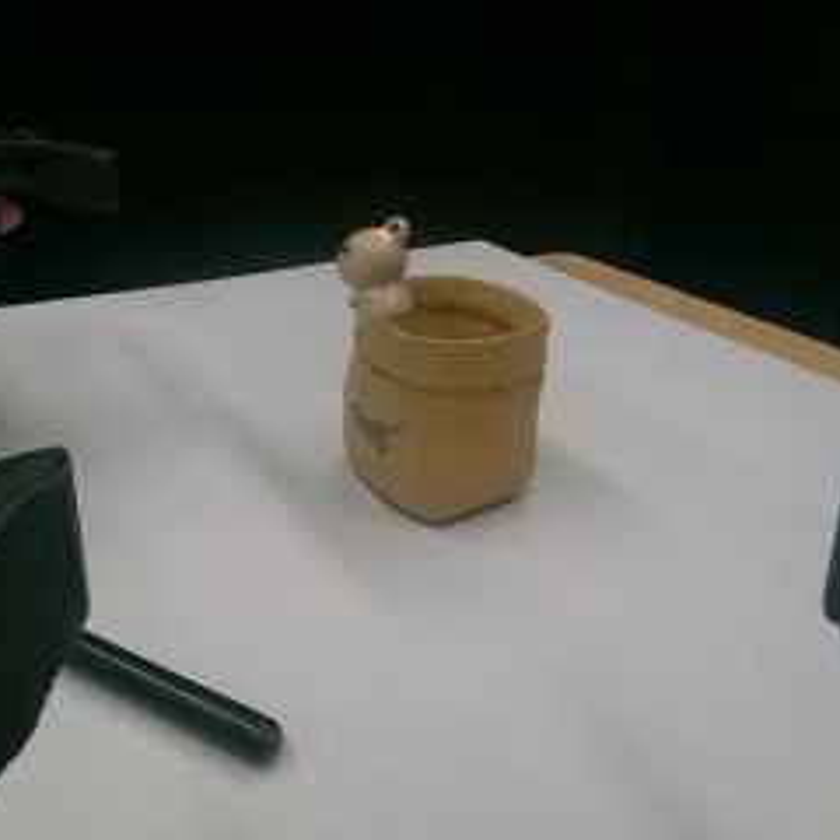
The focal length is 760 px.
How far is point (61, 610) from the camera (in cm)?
8.1
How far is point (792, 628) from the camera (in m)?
0.250
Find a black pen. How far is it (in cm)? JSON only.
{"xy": [197, 708], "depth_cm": 20.4}
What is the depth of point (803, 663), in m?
0.235
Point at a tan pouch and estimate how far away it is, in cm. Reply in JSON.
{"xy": [442, 383], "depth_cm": 26.9}
